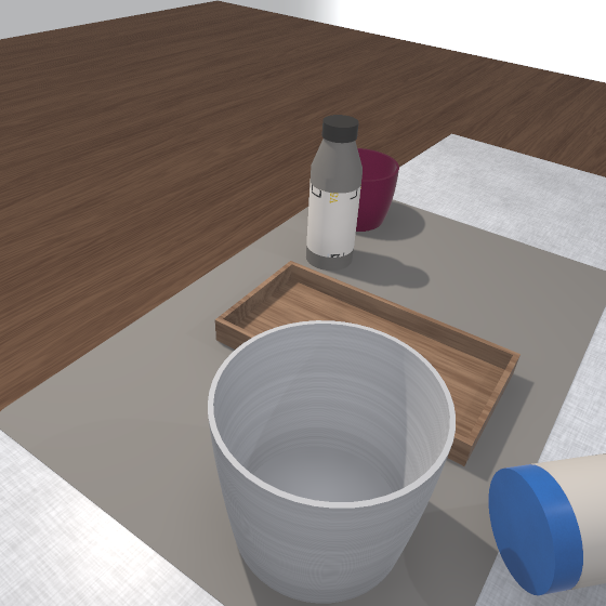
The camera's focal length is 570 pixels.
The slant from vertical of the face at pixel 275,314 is 90 degrees.
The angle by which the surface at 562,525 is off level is 29 degrees.
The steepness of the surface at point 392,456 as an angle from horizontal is 83 degrees.
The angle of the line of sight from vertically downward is 52 degrees.
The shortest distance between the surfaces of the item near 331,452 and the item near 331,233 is 0.198 m.
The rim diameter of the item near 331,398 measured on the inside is 0.113 m.
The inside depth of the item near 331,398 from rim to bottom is 0.098 m.
